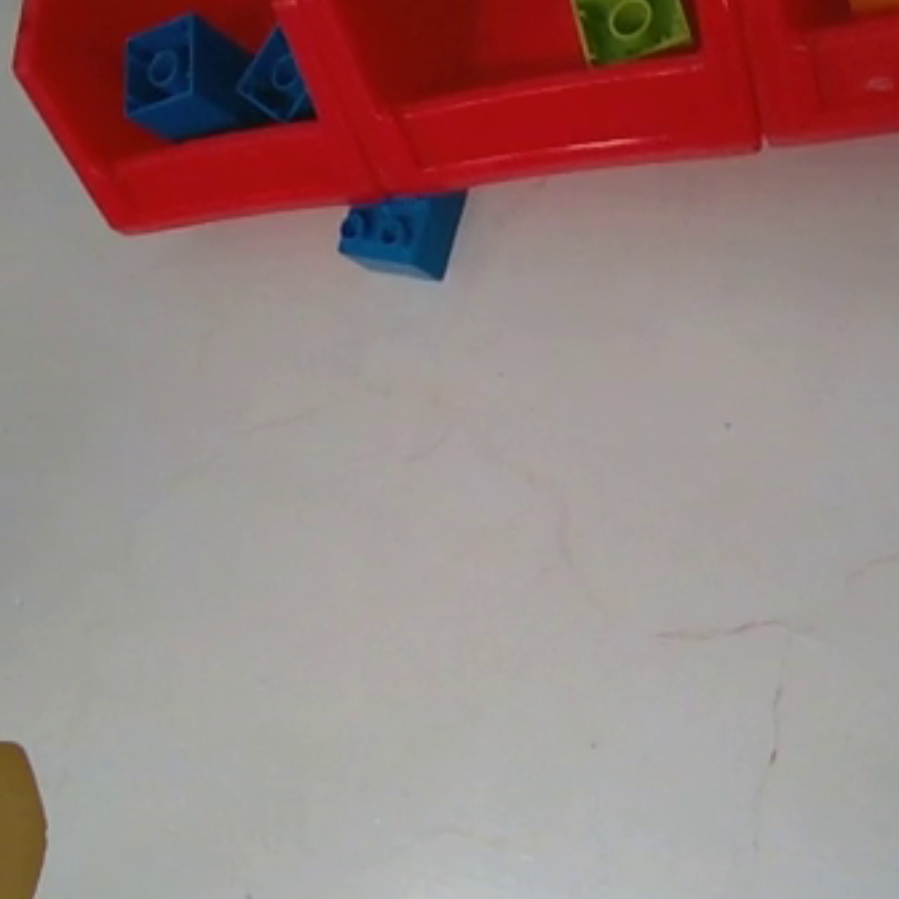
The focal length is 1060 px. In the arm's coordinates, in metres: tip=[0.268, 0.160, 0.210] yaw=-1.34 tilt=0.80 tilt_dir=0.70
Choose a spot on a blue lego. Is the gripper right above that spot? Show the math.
Blue lego: pixel (400, 236)
Going straight down, the gripper lands at: (879, 714)
Error right in the image: about -0.134 m
Error up in the image: about 0.143 m
Image right, in the arm's axes = (cos(yaw), sin(yaw)) = (cos(-1.34), sin(-1.34)) = (0.229, -0.973)
Image up, in the arm's axes = (-sin(yaw), cos(yaw)) = (0.973, 0.229)
Move = error right * image right + error up * image up = -0.134 * (0.229, -0.973) + 0.143 * (0.973, 0.229) = (0.108, 0.163) m
Goal = tip + move = (0.268, 0.160) + (0.108, 0.163) = (0.376, 0.323) m
Distance to move = sqrt(0.108^2 + 0.163^2) = 0.196 m
Lined up (within 0.02 m)? 0.196 >= 0.02, so no
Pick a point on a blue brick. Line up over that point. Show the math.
Blue brick: pixel (185, 68)
Going straight down, the gripper lands at: (879, 714)
Error right in the image: about -0.215 m
Error up in the image: about 0.214 m
Image right, in the arm's axes = (cos(yaw), sin(yaw)) = (cos(-1.34), sin(-1.34)) = (0.229, -0.973)
Image up, in the arm's axes = (-sin(yaw), cos(yaw)) = (0.973, 0.229)
Move = error right * image right + error up * image up = -0.215 * (0.229, -0.973) + 0.214 * (0.973, 0.229) = (0.159, 0.258) m
Goal = tip + move = (0.268, 0.160) + (0.159, 0.258) = (0.427, 0.418) m
Distance to move = sqrt(0.159^2 + 0.258^2) = 0.303 m
Lined up to begin with (within 0.02 m)? 0.303 >= 0.02, so no
